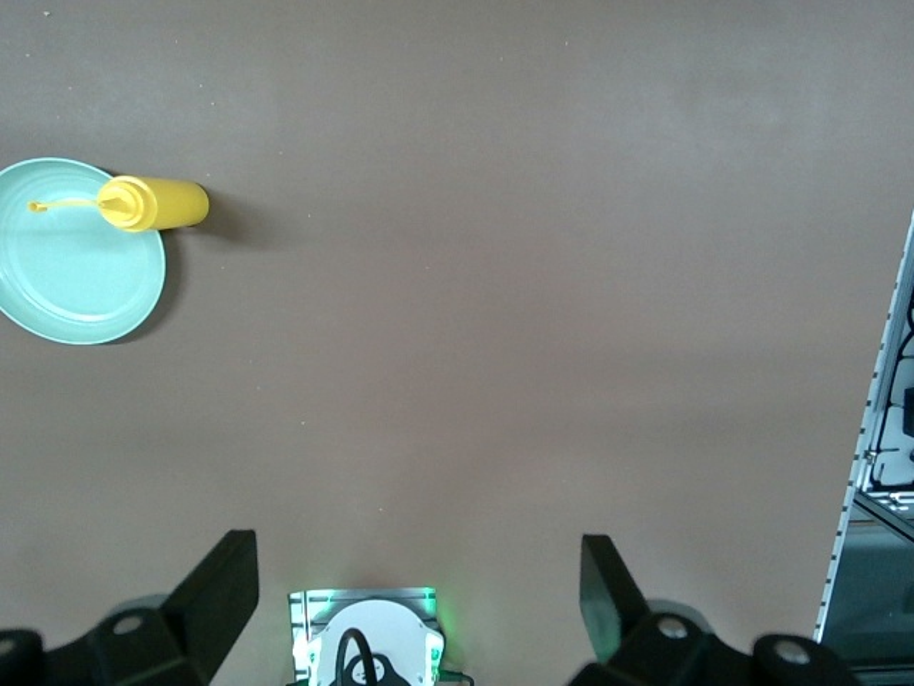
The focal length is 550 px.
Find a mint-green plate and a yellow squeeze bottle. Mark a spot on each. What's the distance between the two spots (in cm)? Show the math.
Mint-green plate: at (76, 252), depth ~ 60.4 cm
Yellow squeeze bottle: at (157, 205), depth ~ 47.6 cm
Offset across the image ~ 16.2 cm
Depth offset = 60.4 - 47.6 = 12.8 cm
Straight-line distance = sqrt(offset across the image**2 + depth offset**2) = sqrt(16.2**2 + 12.8**2) = 20.6 cm
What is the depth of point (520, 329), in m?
0.668
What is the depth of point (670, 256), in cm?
65.9
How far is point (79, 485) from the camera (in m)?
0.679
